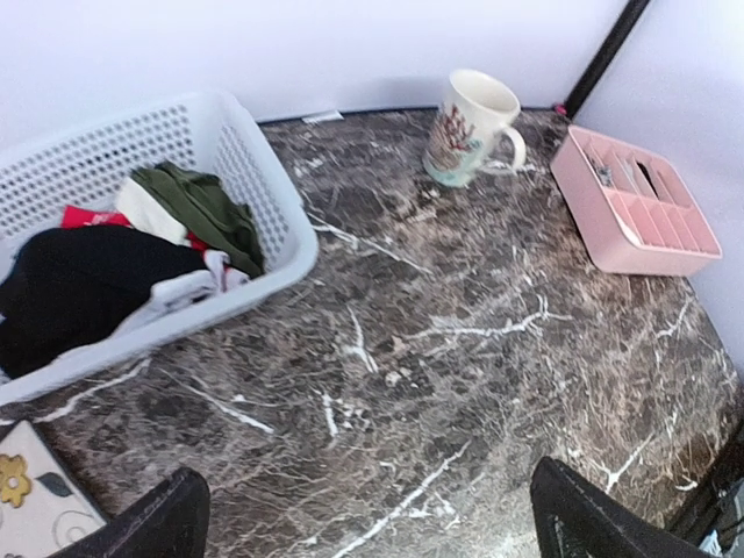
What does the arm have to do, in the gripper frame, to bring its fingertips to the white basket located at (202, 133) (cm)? 18 centimeters to the left; 8 centimeters up; 37 centimeters forward
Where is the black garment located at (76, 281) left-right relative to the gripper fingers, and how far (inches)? 11 inches to the left
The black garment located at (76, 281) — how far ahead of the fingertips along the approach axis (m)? 0.22 meters
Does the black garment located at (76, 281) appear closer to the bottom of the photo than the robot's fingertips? no
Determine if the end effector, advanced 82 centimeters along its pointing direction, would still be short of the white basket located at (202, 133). no
